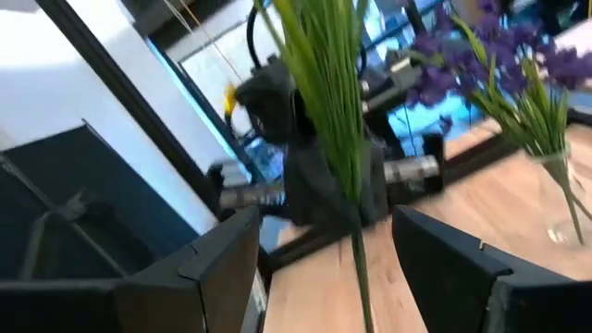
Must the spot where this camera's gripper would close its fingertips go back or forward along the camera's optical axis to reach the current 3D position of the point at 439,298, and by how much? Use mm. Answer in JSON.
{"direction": "back", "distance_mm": 32}

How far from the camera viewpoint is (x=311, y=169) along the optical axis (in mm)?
200

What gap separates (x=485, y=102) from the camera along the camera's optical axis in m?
0.35

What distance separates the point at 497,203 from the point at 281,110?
46.6 cm

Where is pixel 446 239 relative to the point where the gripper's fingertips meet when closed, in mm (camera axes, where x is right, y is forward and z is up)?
(27, -32, 0)

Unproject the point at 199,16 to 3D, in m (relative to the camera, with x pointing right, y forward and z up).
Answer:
(-1.008, 2.979, 1.520)

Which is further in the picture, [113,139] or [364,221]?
[113,139]

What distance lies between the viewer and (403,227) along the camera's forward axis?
3.76 inches

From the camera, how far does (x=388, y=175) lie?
233mm

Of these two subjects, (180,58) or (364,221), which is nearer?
(364,221)

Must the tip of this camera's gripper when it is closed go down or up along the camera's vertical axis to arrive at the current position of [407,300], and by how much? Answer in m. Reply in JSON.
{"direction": "down", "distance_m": 0.191}

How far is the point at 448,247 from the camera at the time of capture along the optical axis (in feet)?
0.24

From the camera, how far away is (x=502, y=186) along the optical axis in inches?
22.21

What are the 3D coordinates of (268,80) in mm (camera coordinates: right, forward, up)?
(-30, 279, 82)

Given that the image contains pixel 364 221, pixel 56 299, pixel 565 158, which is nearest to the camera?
pixel 56 299

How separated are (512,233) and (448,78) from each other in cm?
29.3

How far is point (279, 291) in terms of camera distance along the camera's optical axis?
26.80 inches

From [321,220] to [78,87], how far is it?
319.9 cm

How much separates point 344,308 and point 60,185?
229.7 cm

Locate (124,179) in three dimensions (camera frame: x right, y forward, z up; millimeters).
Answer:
(-1502, 2552, -95)

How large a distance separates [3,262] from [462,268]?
2.27 m

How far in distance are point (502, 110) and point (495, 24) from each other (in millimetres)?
97

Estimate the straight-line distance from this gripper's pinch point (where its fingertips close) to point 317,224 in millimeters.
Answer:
90

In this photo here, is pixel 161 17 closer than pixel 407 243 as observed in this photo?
No

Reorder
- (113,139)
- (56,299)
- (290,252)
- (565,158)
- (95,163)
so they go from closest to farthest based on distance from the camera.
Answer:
(56,299), (565,158), (290,252), (95,163), (113,139)

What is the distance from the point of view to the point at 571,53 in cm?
31.5

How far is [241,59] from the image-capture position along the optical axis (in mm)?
2887
